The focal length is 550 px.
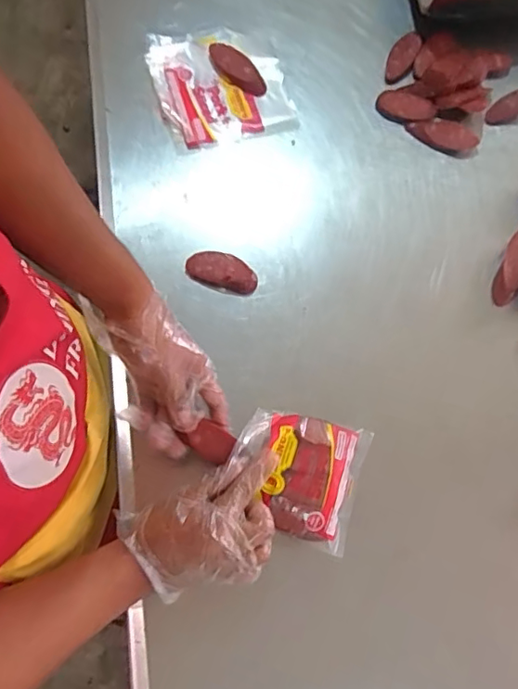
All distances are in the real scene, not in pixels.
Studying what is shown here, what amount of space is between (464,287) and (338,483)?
0.319 m

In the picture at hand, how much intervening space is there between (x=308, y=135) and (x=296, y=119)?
3.1 centimetres

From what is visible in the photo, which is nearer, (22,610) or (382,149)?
(22,610)

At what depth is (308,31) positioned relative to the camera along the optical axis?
34.46 inches

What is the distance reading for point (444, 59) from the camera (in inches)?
32.69

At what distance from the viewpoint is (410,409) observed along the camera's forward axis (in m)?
0.727

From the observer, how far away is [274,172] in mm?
795

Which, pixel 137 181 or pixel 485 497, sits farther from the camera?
pixel 137 181

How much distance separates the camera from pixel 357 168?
2.639 feet

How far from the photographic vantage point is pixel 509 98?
807 millimetres

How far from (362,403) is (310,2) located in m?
0.636

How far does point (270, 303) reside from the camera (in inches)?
28.55

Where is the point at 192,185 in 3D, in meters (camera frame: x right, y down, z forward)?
(-0.088, -0.211, 0.777)

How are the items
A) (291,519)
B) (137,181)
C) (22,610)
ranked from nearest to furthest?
(22,610)
(291,519)
(137,181)

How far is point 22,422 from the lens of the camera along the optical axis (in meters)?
0.369

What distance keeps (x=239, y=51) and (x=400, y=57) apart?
230mm

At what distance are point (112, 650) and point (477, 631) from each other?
948 millimetres

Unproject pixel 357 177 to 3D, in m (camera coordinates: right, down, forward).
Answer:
(0.142, -0.228, 0.801)

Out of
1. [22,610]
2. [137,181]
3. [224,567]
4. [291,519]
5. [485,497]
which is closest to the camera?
[22,610]

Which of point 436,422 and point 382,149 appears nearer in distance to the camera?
point 436,422

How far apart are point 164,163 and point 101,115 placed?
0.396 feet

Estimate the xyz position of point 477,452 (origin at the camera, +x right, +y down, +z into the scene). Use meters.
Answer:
(0.283, 0.145, 0.692)

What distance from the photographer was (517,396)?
683 mm
